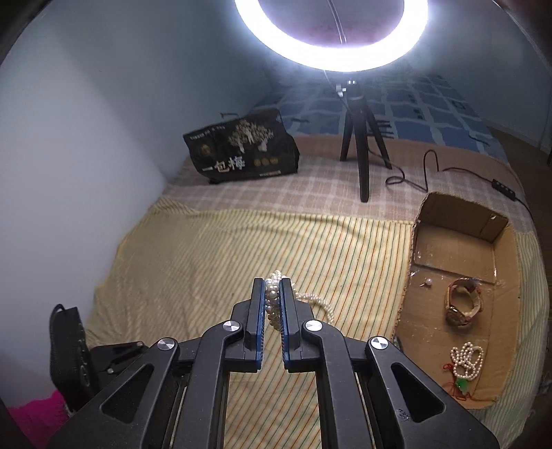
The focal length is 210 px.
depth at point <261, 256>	339 mm
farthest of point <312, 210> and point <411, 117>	point <411, 117>
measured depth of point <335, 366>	54 mm
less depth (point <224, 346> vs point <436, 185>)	point <224, 346>
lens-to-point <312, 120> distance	590 mm
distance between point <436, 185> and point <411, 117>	351 mm
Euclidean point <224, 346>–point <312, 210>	319 mm
